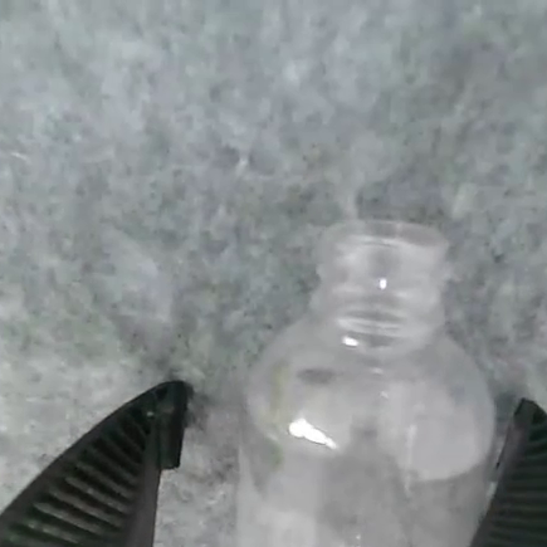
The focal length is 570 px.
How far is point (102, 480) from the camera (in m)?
0.096
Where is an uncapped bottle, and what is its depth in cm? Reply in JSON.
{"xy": [365, 428], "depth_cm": 10.7}
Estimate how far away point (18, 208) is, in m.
0.103
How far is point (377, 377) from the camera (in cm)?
10.4
